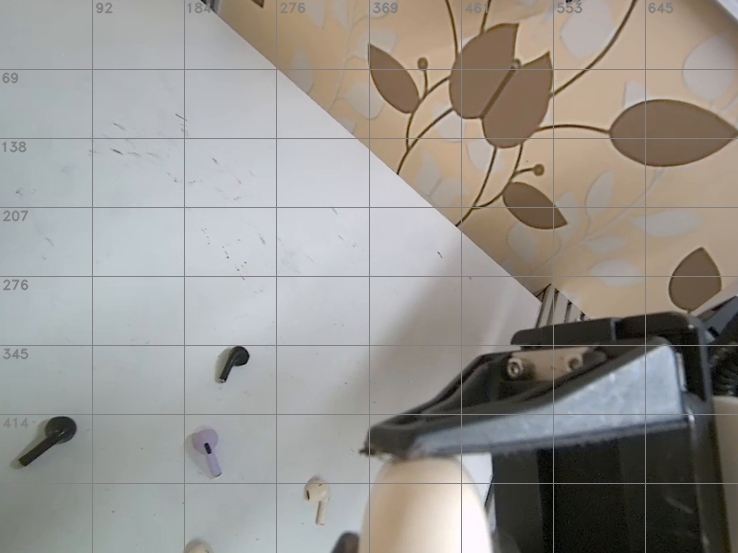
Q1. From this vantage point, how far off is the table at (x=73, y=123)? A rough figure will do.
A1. 48 cm

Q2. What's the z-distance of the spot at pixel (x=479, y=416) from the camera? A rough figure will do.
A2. 9 cm

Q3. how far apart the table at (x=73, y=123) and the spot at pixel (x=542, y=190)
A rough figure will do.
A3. 59 cm

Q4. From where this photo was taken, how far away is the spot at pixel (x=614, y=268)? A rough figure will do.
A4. 66 cm

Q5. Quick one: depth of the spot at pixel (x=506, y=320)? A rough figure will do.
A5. 60 cm

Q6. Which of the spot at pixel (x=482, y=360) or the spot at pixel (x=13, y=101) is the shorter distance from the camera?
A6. the spot at pixel (x=482, y=360)

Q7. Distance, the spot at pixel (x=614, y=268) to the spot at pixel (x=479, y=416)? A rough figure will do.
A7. 69 cm

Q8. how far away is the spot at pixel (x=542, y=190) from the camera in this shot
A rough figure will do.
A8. 67 cm

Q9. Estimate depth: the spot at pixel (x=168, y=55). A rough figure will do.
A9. 62 cm

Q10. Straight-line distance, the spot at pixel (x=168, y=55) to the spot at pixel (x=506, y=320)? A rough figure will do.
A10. 55 cm

